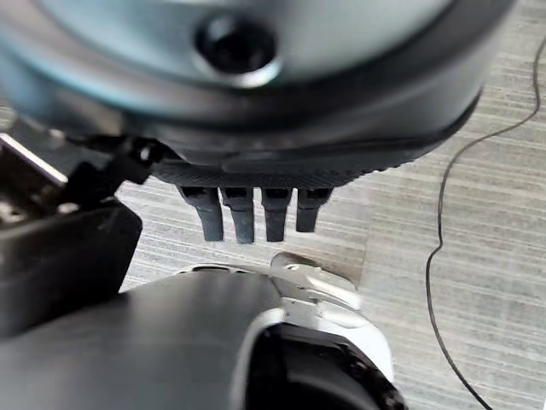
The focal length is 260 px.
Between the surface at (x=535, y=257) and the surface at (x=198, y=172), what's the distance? 837 millimeters
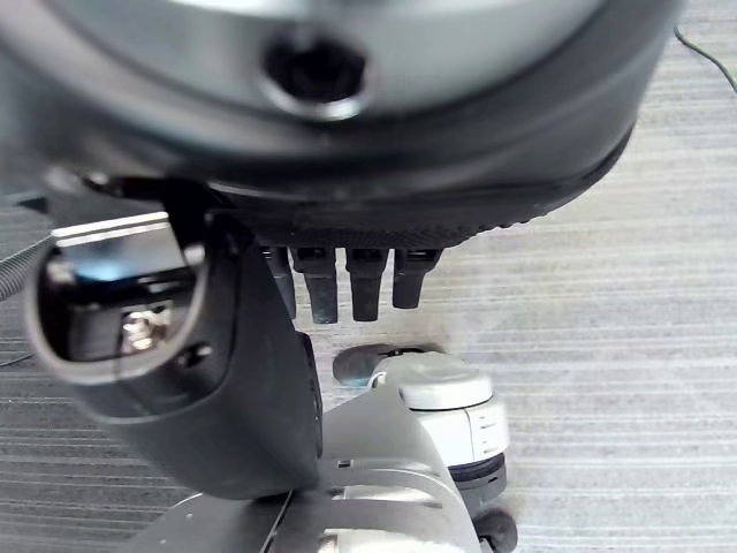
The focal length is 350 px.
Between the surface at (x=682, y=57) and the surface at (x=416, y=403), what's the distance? 731 millimeters
